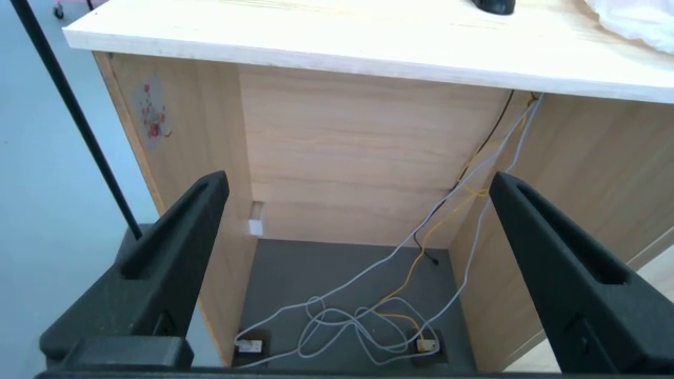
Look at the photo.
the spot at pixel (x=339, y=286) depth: 1.200 metres.
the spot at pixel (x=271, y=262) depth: 1.236 metres.
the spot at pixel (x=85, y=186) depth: 1.389 metres.
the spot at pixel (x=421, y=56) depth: 0.336 metres.
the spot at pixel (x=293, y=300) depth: 1.158 metres.
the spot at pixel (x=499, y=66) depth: 0.337 metres.
